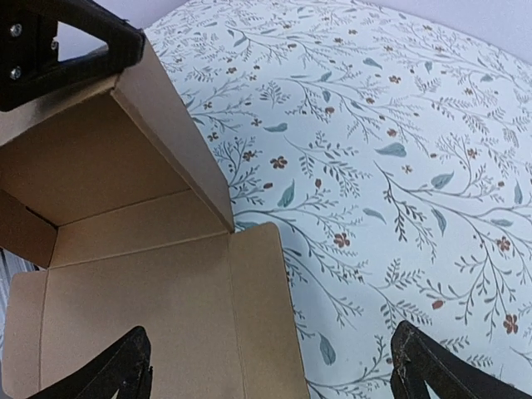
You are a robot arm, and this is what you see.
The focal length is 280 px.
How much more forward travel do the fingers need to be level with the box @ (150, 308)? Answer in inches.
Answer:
~4.4 inches.
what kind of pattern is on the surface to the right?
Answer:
It has a printed floral pattern of thin vines, leaves and small reddish-brown flowers on a pale background.
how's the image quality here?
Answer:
Fairly soft, with even lighting
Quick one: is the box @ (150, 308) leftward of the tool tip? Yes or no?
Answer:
Yes.
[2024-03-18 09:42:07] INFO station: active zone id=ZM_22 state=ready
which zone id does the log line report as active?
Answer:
The active zone id is ZM_22.
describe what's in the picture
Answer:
An open brown cardboard box sits on a pale floral-patterned cloth or sheet, with black gripper parts visible at the edges of the view.
